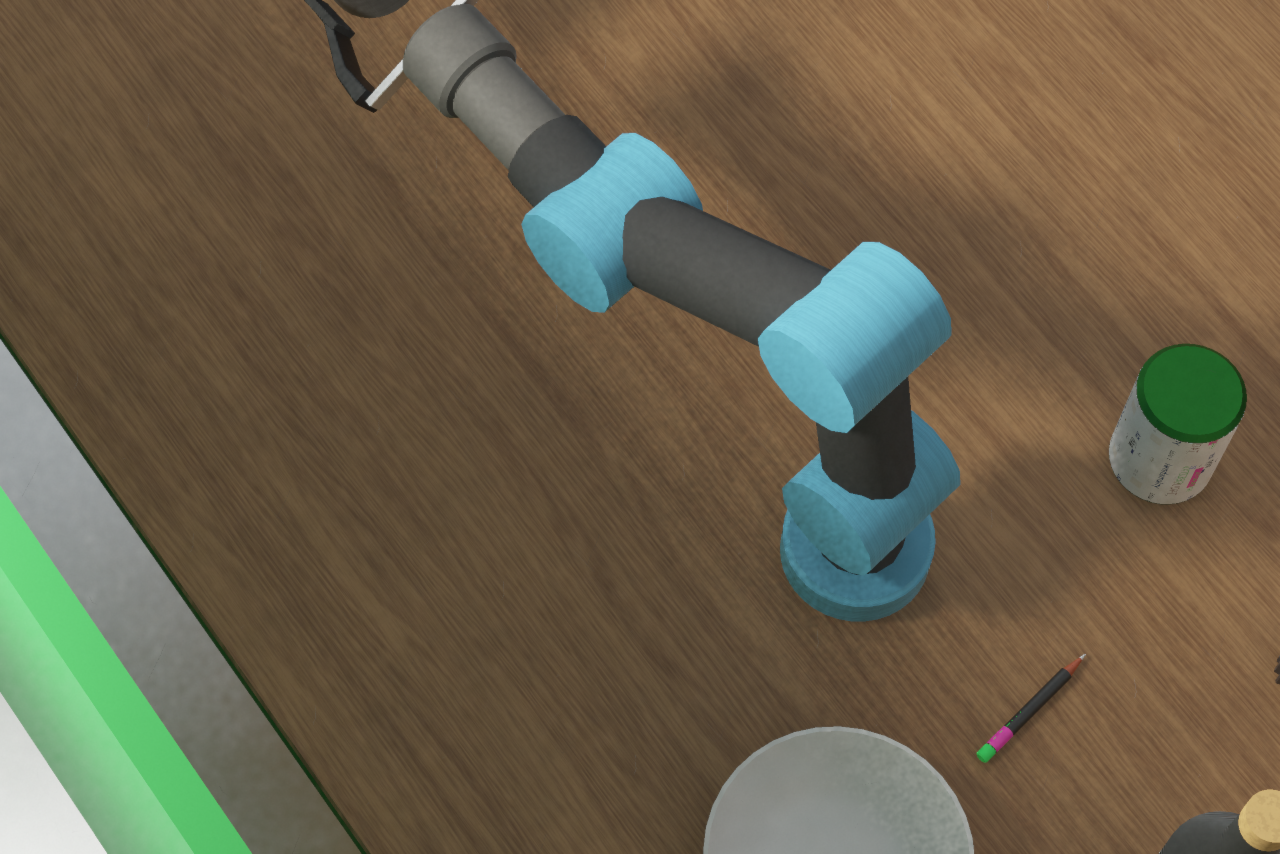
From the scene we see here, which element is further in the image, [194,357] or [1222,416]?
[194,357]

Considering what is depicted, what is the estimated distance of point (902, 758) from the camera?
5.700 feet

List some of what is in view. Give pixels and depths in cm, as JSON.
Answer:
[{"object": "can", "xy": [1177, 423], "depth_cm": 177.0}]

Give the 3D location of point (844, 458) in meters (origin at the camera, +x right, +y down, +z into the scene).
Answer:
(0.128, 0.020, 1.664)

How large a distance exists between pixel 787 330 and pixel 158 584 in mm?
1134

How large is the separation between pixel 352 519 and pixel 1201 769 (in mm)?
601

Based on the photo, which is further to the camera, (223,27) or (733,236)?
(223,27)

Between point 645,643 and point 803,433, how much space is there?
194 millimetres

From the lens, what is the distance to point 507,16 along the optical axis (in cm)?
202.6

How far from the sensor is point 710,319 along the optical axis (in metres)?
1.64

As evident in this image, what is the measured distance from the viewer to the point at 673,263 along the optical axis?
163.9 cm

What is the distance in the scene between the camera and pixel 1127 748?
1.79m

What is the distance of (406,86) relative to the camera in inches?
78.63

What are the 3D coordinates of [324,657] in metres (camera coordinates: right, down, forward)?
(-0.213, 0.156, 1.802)

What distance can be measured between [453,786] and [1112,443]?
51.6 centimetres

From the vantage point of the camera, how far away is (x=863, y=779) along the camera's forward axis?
1.75 metres

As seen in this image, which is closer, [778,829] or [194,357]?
[778,829]

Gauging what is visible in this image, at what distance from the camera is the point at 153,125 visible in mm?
1978
